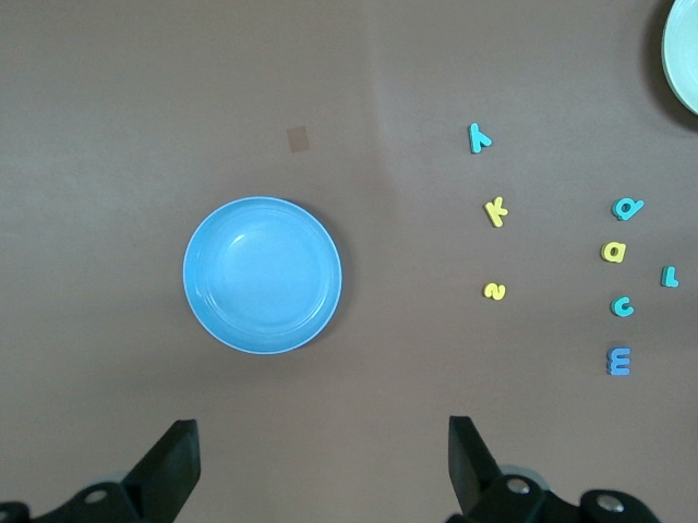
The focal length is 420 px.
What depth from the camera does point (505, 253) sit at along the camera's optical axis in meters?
0.53

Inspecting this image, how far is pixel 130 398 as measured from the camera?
1.884ft

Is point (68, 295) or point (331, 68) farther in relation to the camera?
point (68, 295)

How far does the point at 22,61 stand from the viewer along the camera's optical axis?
0.52 meters

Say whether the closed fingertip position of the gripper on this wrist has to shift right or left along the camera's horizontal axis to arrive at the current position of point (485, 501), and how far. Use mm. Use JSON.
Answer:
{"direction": "right", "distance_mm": 42}

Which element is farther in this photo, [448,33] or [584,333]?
[584,333]

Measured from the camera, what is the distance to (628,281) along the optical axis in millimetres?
535

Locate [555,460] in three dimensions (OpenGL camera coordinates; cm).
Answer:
(27.6, -26.4, -56.9)

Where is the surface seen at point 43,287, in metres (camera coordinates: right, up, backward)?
(-0.411, -0.028, -0.557)

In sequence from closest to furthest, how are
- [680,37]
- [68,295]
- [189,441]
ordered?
[189,441]
[680,37]
[68,295]

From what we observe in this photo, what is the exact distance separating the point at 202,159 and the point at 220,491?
0.46 meters

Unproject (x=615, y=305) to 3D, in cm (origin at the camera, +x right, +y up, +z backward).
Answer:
(33.5, -5.0, -53.4)

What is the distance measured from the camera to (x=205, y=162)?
0.53 meters

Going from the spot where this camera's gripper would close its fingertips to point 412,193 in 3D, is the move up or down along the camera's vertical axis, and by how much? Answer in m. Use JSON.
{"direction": "up", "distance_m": 0.153}

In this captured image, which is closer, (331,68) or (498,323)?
(331,68)

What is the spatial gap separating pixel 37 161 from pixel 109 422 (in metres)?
0.36

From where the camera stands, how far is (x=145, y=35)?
20.15 inches

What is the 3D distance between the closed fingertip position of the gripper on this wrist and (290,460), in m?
0.47

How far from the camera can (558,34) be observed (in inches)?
19.67

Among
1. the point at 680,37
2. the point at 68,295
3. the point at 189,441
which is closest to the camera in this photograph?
the point at 189,441

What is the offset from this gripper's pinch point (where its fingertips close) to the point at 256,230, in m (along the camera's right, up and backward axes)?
(-0.110, 0.107, -0.368)

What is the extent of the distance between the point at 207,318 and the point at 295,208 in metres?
0.18

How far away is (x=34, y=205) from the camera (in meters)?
0.54

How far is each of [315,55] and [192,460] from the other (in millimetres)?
488

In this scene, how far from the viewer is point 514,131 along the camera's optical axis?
51.5 centimetres

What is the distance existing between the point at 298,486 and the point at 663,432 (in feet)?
1.64

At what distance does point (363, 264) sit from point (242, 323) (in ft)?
0.57
